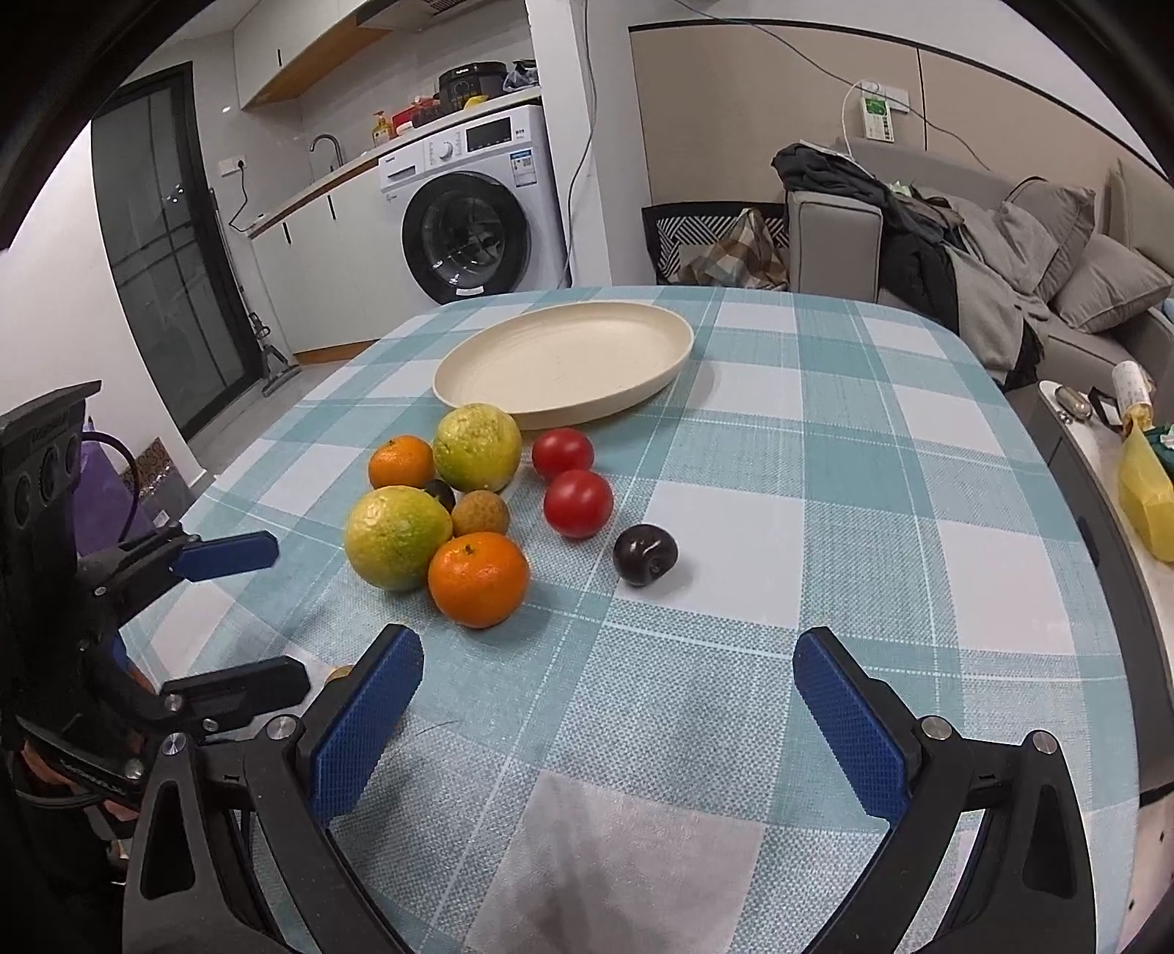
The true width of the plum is 0.027 meters.
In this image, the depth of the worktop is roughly 0.206 meters.
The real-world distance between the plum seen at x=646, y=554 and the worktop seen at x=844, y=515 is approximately 0.108 meters.
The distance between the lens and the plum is 0.182 meters.
